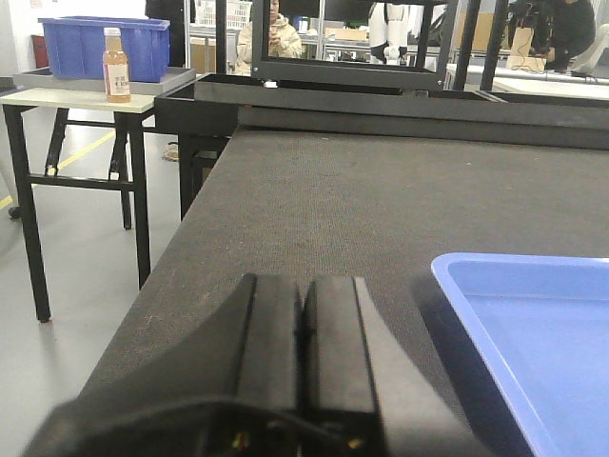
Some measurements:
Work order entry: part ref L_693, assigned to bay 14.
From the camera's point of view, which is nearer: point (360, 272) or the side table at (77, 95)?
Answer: point (360, 272)
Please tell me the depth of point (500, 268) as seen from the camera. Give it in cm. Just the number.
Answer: 39.3
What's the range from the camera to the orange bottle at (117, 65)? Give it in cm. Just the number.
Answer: 119.5
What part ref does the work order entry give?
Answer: L_693
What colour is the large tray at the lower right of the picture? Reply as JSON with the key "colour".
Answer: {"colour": "blue"}
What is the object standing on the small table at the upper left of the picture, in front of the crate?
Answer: It is a bottle with a label and a pale cap.
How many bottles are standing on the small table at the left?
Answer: Just one
